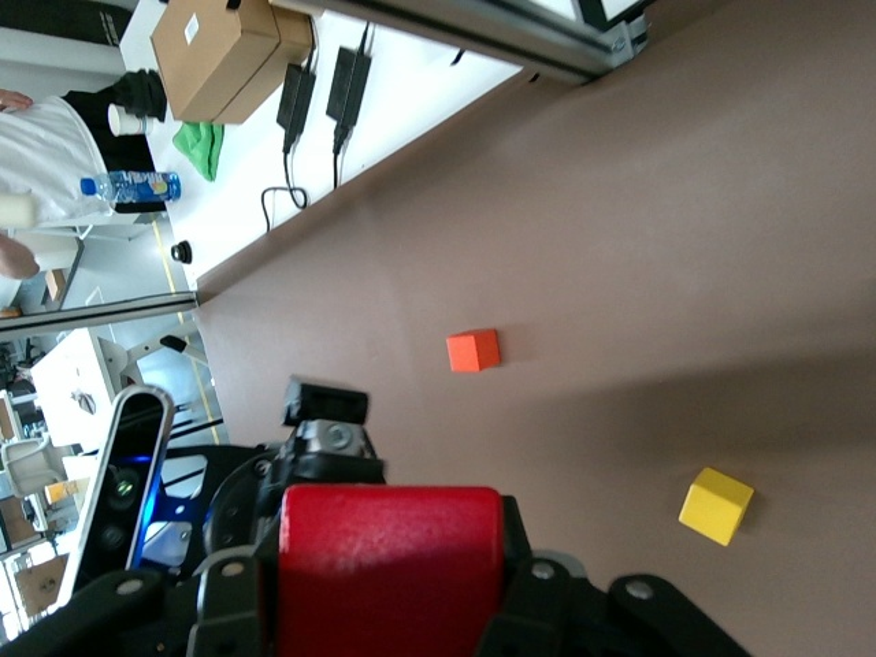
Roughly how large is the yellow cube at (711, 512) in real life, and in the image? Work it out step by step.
Real size ≈ 6.8 cm
Endpoints: (701, 534), (729, 476)
Size in pixels = √((729 − 701)² + (534 − 476)²) = 64 px
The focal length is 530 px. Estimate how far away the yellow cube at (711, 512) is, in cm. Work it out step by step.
Distance from the camera = focal length × real size ÷ size in pixels = 530 × 6.8 ÷ 64 = 56.3 cm
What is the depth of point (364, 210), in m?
0.876
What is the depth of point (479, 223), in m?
0.722
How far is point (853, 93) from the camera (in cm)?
43.5
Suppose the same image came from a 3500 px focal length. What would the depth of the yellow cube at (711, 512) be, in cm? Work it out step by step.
Distance from the camera = focal length × real size ÷ size in pixels = 3500 × 6.8 ÷ 64 = 371.9 cm
